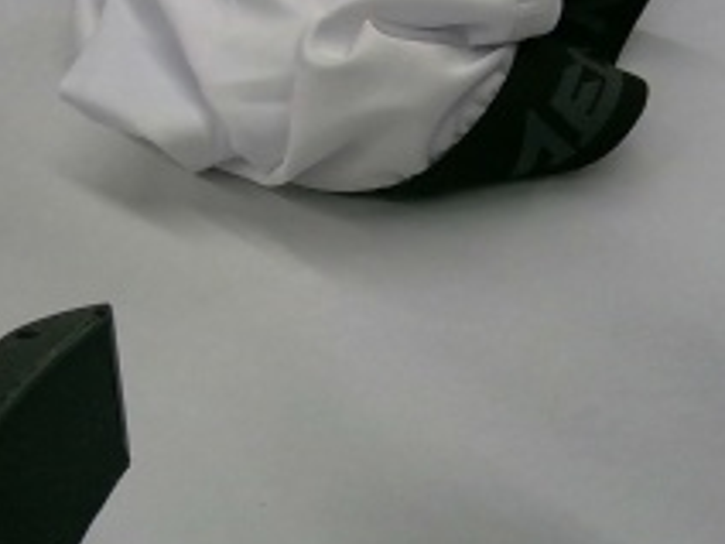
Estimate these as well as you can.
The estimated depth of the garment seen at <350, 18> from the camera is 15.3 cm.
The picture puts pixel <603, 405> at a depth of 14.7 cm.
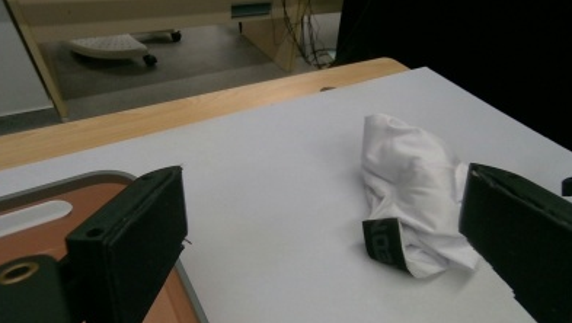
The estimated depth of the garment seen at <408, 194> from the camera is 33.1 cm.
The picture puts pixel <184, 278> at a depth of 19.9 cm.
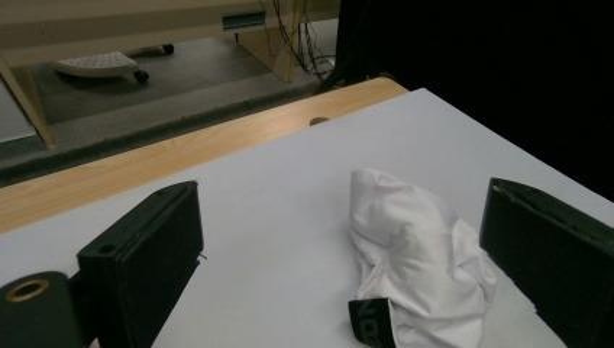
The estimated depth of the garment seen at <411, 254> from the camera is 28.4 cm.
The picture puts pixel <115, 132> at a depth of 132.8 cm.
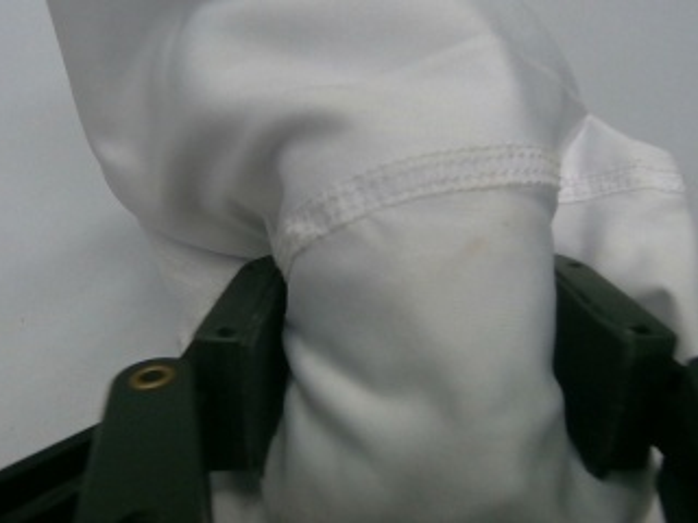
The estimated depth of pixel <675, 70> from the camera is 20.0 cm.
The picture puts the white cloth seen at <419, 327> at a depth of 6.0 cm.
